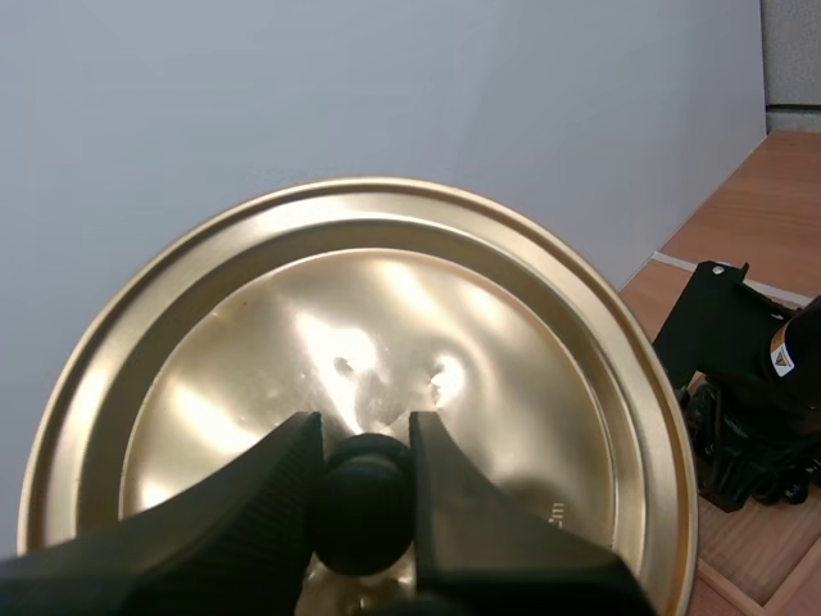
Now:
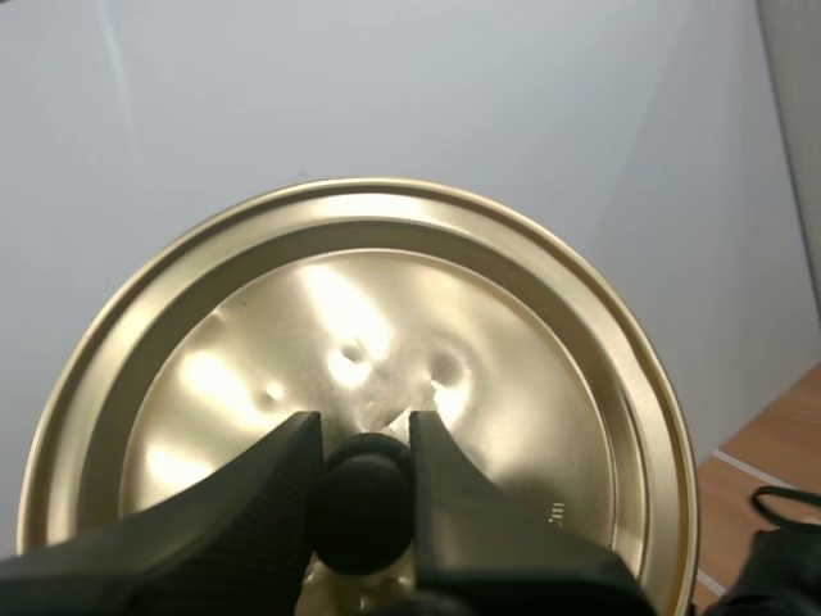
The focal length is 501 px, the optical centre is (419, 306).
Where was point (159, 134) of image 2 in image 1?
out of view
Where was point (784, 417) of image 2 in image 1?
[722, 208]
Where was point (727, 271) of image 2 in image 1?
[674, 28]
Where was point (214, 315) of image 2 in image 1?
moved
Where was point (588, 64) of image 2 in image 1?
out of view
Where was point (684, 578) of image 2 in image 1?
moved
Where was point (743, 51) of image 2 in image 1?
out of view
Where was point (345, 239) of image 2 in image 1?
moved
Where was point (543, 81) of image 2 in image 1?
out of view
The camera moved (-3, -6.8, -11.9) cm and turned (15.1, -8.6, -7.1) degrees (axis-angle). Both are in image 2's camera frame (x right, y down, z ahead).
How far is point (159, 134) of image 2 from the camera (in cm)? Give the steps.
Same point in image 1: out of view, so can't triangulate
Depth ≈ 36.8 cm
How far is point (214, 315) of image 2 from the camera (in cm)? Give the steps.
Same point in image 1: it moved, so can't triangulate
Depth ≈ 14.0 cm
